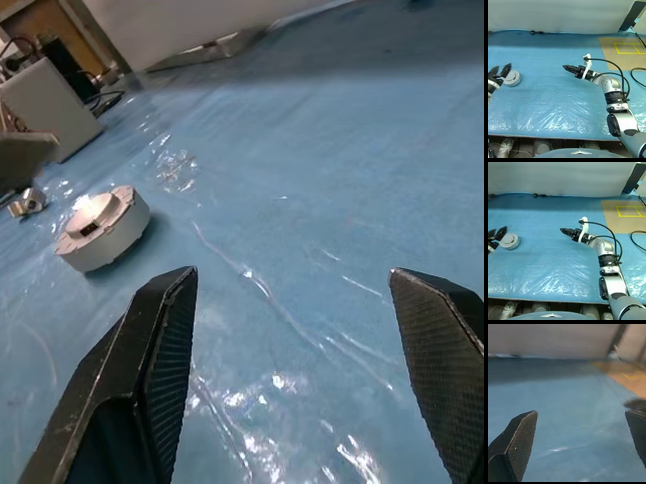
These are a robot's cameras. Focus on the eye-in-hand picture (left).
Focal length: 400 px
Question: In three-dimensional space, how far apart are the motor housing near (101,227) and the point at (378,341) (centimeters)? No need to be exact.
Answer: It's about 24 cm.

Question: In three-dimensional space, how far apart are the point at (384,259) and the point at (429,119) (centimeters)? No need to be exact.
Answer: It's about 12 cm.

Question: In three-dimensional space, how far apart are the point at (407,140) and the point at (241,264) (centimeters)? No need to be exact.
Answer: It's about 13 cm.

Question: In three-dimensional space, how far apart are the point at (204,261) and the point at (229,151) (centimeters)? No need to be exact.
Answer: It's about 16 cm.

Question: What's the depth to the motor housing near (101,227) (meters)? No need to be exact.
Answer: Roughly 0.33 m.

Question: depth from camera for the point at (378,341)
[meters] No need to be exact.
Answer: About 0.16 m from the camera.

